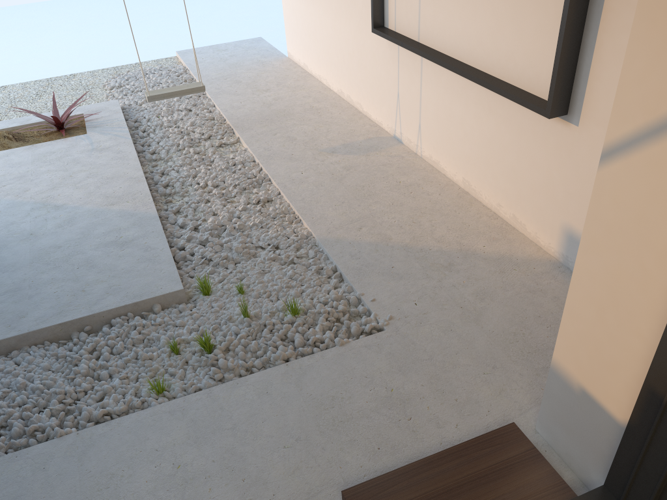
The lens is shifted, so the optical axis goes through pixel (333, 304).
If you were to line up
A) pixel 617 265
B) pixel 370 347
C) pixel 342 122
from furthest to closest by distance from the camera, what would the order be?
pixel 342 122 > pixel 370 347 > pixel 617 265

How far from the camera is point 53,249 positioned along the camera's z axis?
3.42 meters

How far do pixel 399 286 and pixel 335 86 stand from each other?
122 inches

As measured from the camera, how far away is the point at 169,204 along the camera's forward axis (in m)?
4.00

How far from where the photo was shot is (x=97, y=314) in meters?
2.91

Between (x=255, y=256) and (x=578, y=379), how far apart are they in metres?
2.03

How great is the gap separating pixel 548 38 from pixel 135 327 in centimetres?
243

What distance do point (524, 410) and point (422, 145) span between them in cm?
241

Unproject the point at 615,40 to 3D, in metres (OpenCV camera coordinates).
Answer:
(1.16, -1.09, 2.37)

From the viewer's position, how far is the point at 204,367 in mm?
2663

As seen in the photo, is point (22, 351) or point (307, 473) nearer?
point (307, 473)

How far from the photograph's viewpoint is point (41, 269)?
3.25 metres

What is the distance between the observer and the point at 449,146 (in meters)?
3.80

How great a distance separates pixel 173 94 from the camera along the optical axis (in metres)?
4.56

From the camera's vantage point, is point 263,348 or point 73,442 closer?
point 73,442

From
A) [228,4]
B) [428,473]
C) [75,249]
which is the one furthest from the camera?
[228,4]

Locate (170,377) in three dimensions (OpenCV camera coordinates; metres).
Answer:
(-0.75, 0.34, 2.64)

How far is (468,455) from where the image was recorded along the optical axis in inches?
80.6

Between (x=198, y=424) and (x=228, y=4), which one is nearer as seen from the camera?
(x=198, y=424)

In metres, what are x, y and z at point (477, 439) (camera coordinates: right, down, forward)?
(0.52, 0.49, 2.10)

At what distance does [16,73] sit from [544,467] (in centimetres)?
1016

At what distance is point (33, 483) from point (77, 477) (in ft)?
0.55

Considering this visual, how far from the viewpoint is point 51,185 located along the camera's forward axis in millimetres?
4095
